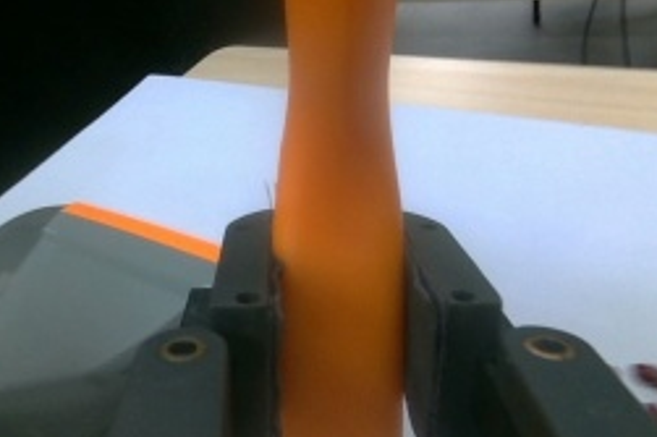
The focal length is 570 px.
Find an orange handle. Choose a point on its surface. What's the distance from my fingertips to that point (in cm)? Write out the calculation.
Where the fingertips would meet: pixel (323, 256), depth ≈ 11.2 cm
Orange handle: pixel (338, 221), depth ≈ 8.4 cm
Ahead = object depth - fingertip depth = 8.4 - 11.2 = -2.8 cm
Right of the fingertips ≈ 0.0 cm
Down from the fingertips ≈ -0.7 cm
Distance = √(ahead² + right² + down²) = √((-2.8)² + 0.0² + (-0.7)²) = 2.9 cm
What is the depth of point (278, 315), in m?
0.08
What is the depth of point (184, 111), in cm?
49.1
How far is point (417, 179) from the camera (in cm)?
34.7
